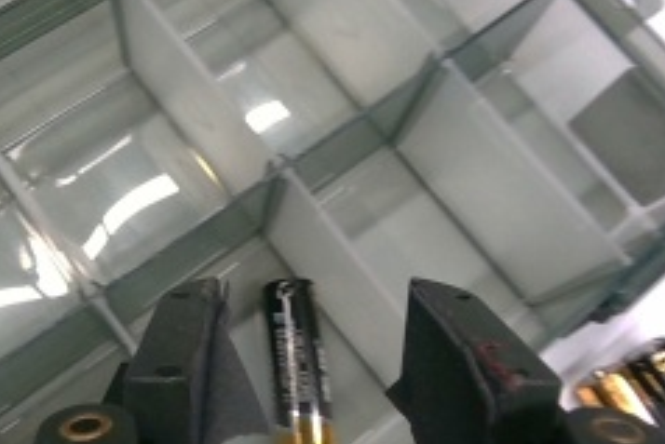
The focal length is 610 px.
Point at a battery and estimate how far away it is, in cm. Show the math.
Position in the image: (305, 434)
Edge pixels: (274, 381), (324, 376)
Size in pixels = √((324 − 274)² + (381 − 376)²) = 50 px
True size ≈ 1.2 cm
Depth = focal length × true size / size in pixels = 610 × 1.2 / 50 = 14.6 cm
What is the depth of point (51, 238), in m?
0.128
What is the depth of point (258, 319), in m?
0.163
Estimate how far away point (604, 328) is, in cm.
17.4
